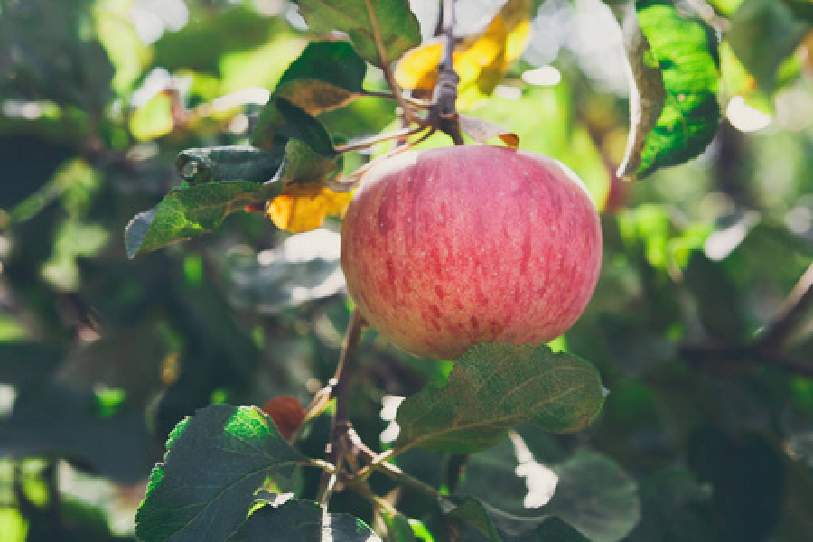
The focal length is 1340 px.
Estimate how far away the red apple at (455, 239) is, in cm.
34.8
